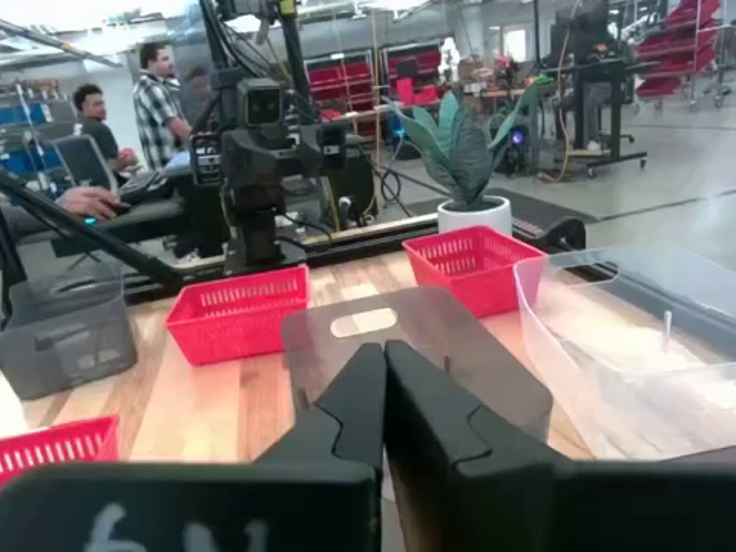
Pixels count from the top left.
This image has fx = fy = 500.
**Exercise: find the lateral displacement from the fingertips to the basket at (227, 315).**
116 mm left

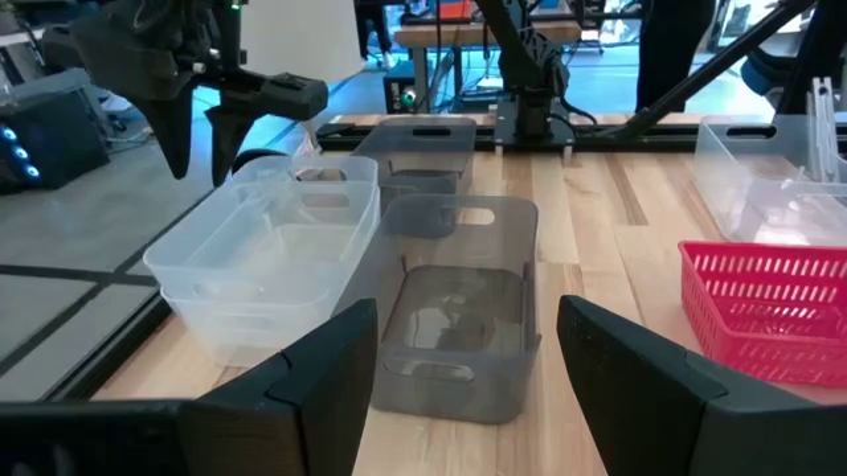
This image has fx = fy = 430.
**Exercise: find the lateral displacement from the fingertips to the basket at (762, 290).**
285 mm right

